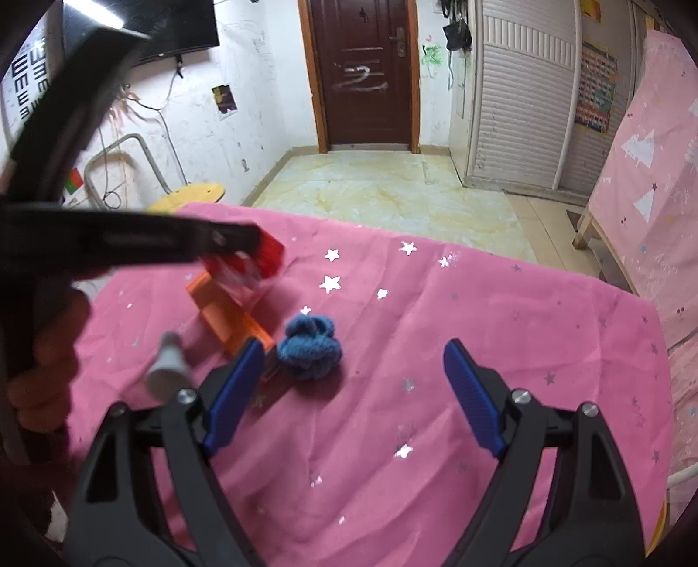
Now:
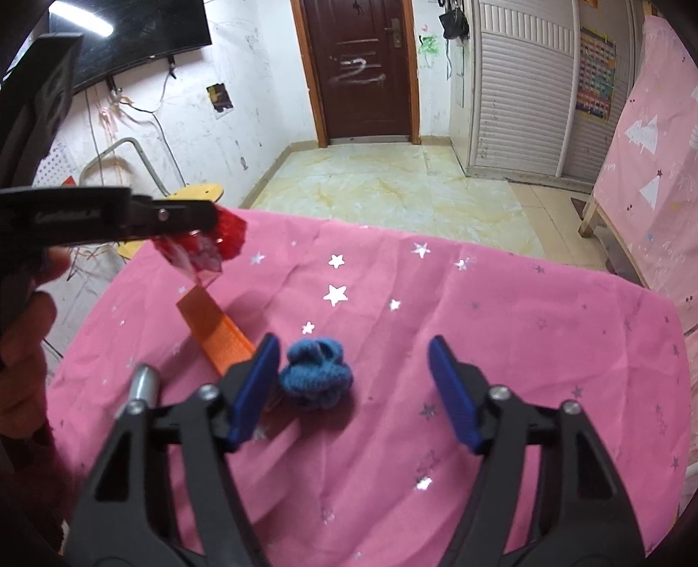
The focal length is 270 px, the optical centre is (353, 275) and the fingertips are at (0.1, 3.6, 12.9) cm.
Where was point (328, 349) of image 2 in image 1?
[321, 324]
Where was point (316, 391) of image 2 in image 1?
[310, 360]
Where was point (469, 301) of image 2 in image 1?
[449, 293]
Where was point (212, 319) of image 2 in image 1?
[219, 301]
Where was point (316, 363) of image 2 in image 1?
[310, 335]
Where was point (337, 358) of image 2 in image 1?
[329, 332]
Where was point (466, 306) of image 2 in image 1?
[446, 297]
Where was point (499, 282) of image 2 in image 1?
[478, 278]
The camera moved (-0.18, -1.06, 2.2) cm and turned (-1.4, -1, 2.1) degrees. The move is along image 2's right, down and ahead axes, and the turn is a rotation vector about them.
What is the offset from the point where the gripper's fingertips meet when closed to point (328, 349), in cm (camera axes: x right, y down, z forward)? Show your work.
Same point in image 1: (321, 324)
Lens distortion: small
Without the rotation = (321, 324) rotated by (1.4, 1, -2.1) degrees = (328, 318)
Disparity in y = 318 − 349 = -31 px
Pixels from centre = 318 − 275 = 43 px
Depth = (focal length × move down − pixels from centre × move ahead) / disparity = (270 × (-1.06) − 43 × 2.2) / (-31) = (-286.2 − 94.6) / (-31) = -380.8 / (-31) = 12.3 cm
Right of the camera = (x − centre x) × depth / focal length = (328 − 353) × 12.3 / 270 = -1.1 cm
Down from the camera = (y − centre y) × depth / focal length = (349 − 275) × 12.3 / 270 = 3.4 cm
Offset = (right, down, depth) − fingertips = (-1.1, 3.4, 12.3) − (0.1, 3.6, 12.9) = (-1.2, -0.2, -0.6) cm
Between the fingers? yes
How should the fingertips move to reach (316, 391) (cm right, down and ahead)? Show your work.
Same point in image 1: (310, 360)
Lens distortion: too large to triangulate
Depth by eye ≈ 11.2 cm
Right of the camera ≈ -1.7 cm
Down from the camera ≈ 5.2 cm
Offset = (right, down, depth) − fingertips = (-1.7, 5.2, 11.2) − (0.1, 3.6, 12.9) = (-1.8, 1.6, -1.7) cm
Between the fingers? maybe
